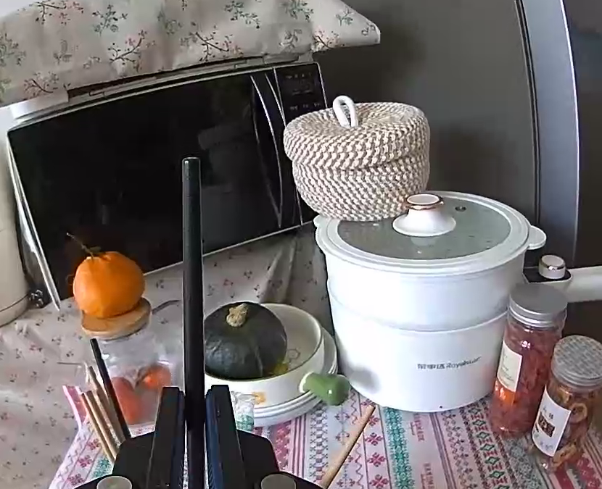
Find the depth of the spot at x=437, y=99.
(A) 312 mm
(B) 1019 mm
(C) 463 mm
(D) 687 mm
D

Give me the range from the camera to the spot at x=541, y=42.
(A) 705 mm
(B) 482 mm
B

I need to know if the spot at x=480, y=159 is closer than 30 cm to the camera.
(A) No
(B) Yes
A

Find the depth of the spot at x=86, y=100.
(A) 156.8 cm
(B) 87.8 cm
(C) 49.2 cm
C

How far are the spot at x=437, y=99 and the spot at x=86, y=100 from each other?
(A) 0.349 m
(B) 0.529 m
B

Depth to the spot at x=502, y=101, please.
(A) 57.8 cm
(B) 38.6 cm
A

